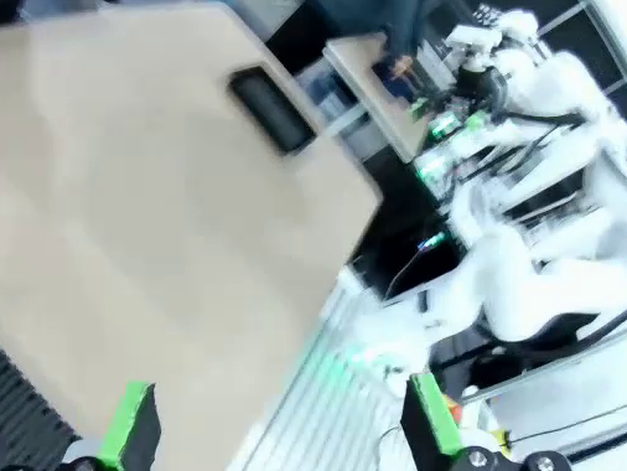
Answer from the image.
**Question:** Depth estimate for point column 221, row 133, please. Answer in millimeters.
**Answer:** 691

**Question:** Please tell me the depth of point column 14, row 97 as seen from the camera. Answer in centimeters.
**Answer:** 41.9

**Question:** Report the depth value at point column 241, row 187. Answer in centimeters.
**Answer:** 66.4

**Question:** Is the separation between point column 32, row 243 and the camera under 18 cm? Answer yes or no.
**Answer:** No.

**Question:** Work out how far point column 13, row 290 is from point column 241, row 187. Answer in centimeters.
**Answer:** 38.5

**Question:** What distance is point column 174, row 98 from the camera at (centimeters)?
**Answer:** 64.1

